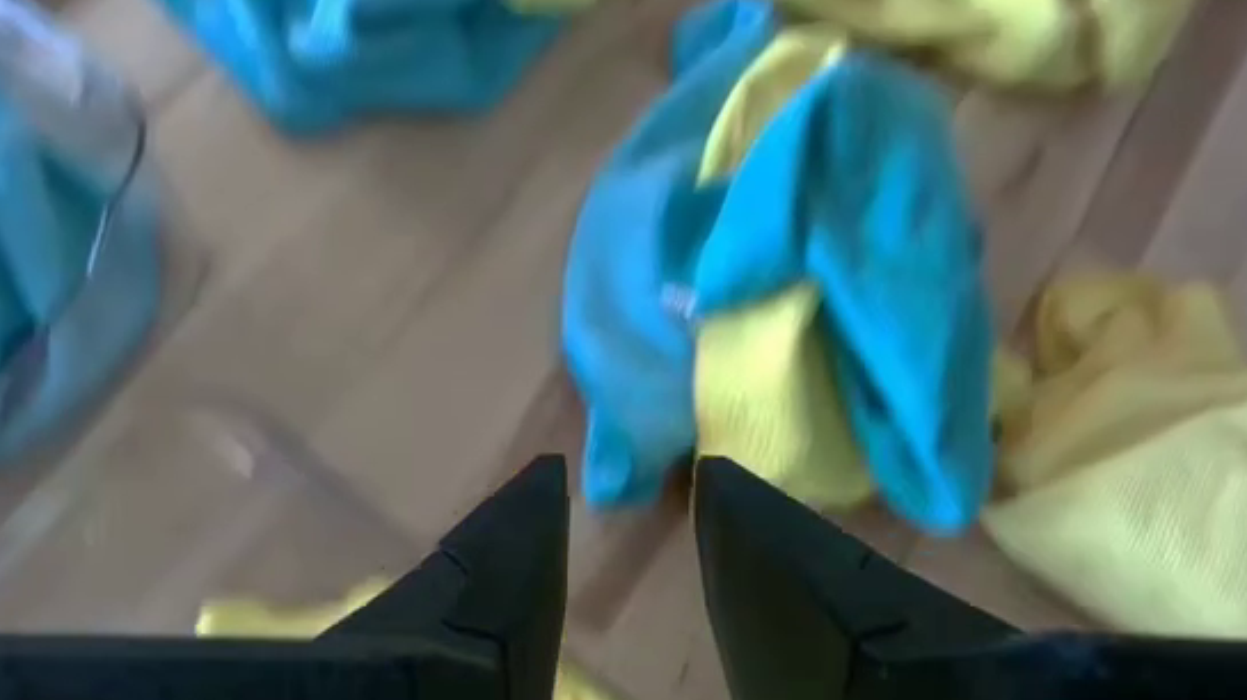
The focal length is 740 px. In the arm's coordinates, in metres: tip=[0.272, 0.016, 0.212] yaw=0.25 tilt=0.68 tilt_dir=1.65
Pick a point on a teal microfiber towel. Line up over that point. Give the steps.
Teal microfiber towel: pixel (351, 30)
Spot straight below the gripper: (526, 569)
Offset right in the picture ≈ -0.084 m
Offset up in the picture ≈ 0.212 m
Picture right, in the arm's axes = (cos(yaw), sin(yaw)) = (cos(0.25), sin(0.25)) = (0.969, 0.247)
Picture up, in the arm's axes = (-sin(yaw), cos(yaw)) = (-0.247, 0.969)
Move = offset right · picture right + offset up · picture up = -0.084 · (0.969, 0.247) + 0.212 · (-0.247, 0.969) = (-0.134, 0.185) m
Goal = tip + move = (0.272, 0.016) + (-0.134, 0.185) = (0.138, 0.201) m
Distance to move = √((-0.134)² + 0.185²) = 0.228 m
Lined up already (within 0.02 m)? 0.228 ≥ 0.02, so no
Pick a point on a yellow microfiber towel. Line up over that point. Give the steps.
Yellow microfiber towel: pixel (229, 618)
Spot straight below the gripper: (526, 569)
Offset right in the picture ≈ -0.117 m
Offset up in the picture ≈ -0.021 m
Picture right, in the arm's axes = (cos(yaw), sin(yaw)) = (cos(0.25), sin(0.25)) = (0.969, 0.247)
Picture up, in the arm's axes = (-sin(yaw), cos(yaw)) = (-0.247, 0.969)
Move = offset right · picture right + offset up · picture up = -0.117 · (0.969, 0.247) + (-0.021) · (-0.247, 0.969) = (-0.108, -0.049) m
Goal = tip + move = (0.272, 0.016) + (-0.108, -0.049) = (0.164, -0.033) m
Distance to move = √((-0.108)² + (-0.049)²) = 0.119 m
Lined up already (within 0.02 m)? 0.119 ≥ 0.02, so no
